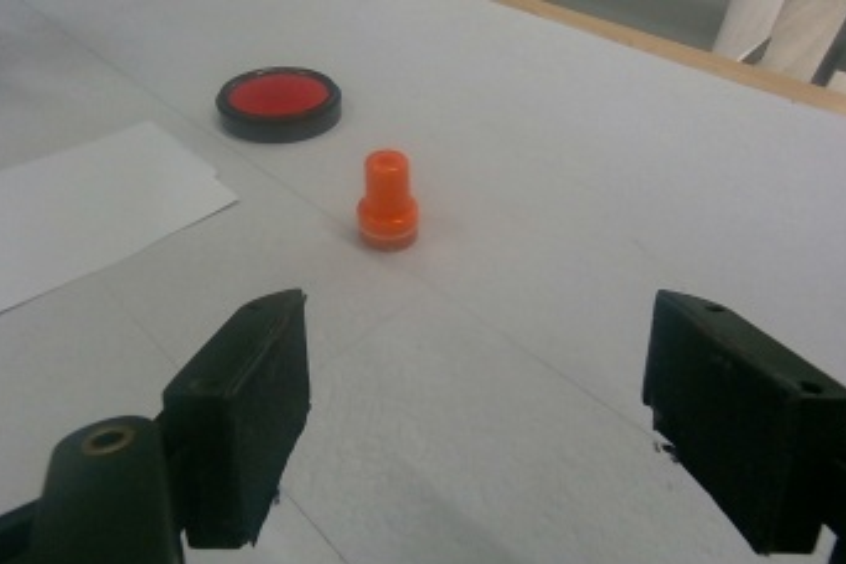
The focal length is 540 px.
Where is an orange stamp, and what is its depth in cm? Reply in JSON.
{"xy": [387, 201], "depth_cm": 21.7}
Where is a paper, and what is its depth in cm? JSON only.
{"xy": [40, 223], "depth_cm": 23.6}
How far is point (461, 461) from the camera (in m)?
0.164
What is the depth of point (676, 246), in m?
0.241
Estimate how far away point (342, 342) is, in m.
0.195
